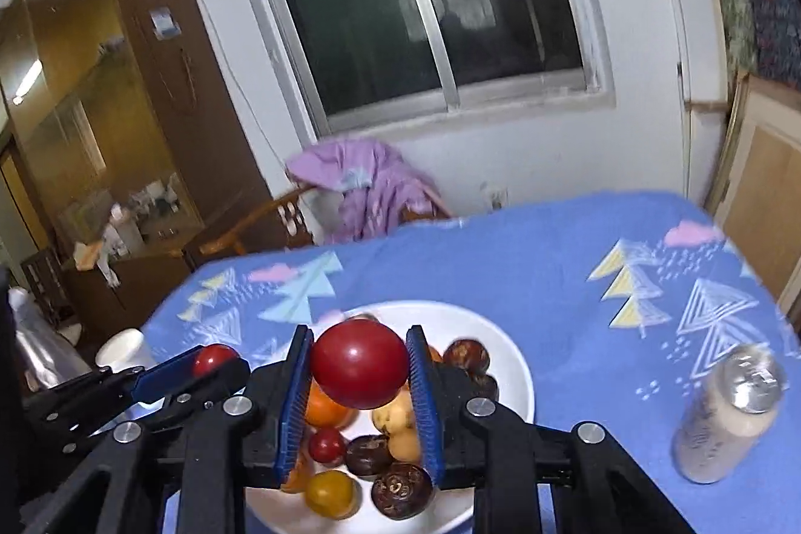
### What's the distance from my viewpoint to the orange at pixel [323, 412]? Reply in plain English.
The image puts the orange at pixel [323, 412] at a depth of 28 cm.

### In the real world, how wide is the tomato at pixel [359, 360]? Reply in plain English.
For the tomato at pixel [359, 360], the width is 3 cm.

